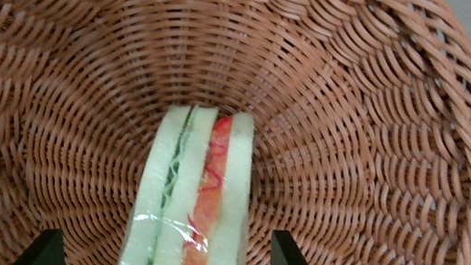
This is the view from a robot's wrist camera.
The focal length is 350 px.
### Robot, is the basket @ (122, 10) under 60 mm from your finger tips? Yes or no?
No

